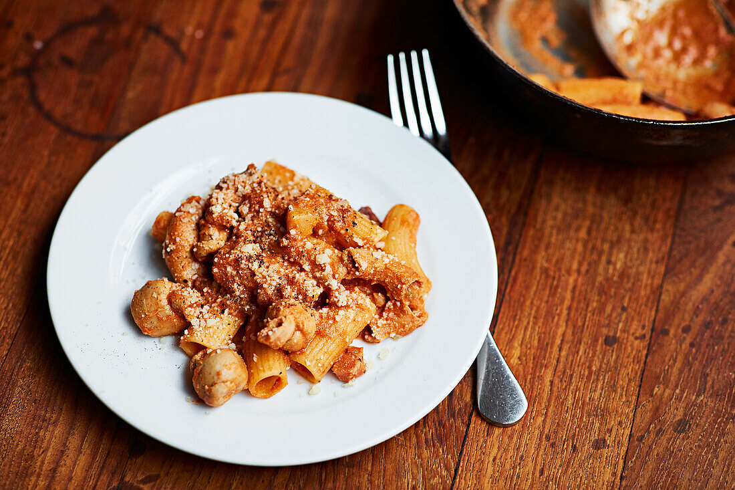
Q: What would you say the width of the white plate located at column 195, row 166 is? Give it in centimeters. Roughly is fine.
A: The white plate located at column 195, row 166: about 22 cm.
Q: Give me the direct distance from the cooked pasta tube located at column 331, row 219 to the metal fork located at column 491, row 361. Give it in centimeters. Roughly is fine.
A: I get 11 cm.
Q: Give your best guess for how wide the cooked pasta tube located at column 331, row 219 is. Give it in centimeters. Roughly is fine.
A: Approximately 2 cm.
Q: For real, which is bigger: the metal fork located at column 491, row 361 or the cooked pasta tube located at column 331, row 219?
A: It'd be the metal fork.
